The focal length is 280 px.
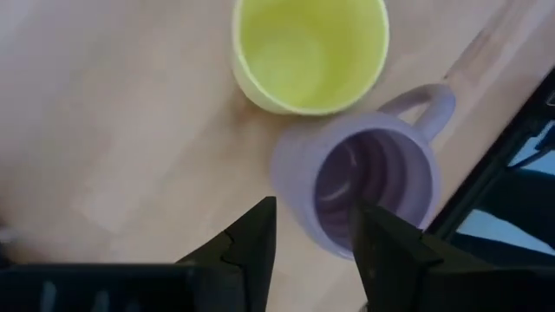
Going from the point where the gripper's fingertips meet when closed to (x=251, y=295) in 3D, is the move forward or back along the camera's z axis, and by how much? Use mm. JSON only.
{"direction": "back", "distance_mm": 40}

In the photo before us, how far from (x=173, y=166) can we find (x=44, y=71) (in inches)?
4.69

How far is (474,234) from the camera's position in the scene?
0.299 meters

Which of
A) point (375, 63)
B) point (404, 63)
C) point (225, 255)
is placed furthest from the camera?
point (404, 63)

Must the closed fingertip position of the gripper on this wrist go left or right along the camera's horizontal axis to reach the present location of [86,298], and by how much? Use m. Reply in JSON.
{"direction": "left", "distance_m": 0.034}

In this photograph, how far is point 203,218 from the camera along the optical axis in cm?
24.9

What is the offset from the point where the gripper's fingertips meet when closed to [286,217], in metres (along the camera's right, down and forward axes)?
(-0.004, 0.037, 0.153)

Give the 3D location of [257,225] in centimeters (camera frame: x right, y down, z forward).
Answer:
(-0.6, 1.9, 7.8)

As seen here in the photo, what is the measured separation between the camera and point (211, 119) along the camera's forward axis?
238 mm

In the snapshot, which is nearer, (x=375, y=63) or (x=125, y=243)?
(x=375, y=63)

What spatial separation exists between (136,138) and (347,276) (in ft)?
0.778

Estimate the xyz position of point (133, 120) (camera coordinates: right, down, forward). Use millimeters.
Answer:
(-120, -31, 228)

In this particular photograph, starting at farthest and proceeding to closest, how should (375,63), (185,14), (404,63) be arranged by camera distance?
(404,63) > (185,14) > (375,63)

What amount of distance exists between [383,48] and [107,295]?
17.4 centimetres

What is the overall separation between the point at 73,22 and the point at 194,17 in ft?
0.296

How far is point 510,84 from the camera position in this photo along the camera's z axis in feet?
0.943

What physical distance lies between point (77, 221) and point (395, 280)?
257 mm

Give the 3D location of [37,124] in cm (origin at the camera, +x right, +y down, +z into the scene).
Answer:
(-18.9, -2.7, 21.6)

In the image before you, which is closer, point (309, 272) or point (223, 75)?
point (223, 75)

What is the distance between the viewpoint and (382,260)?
0.074 m

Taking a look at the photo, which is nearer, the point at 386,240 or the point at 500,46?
the point at 386,240

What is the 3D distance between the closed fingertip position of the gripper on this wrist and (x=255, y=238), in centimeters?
4.4

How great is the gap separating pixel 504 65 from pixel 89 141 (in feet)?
1.297

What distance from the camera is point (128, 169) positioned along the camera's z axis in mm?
233

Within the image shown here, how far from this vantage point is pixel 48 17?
8.20 inches

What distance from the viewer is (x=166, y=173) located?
238mm

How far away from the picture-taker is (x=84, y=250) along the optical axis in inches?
9.27
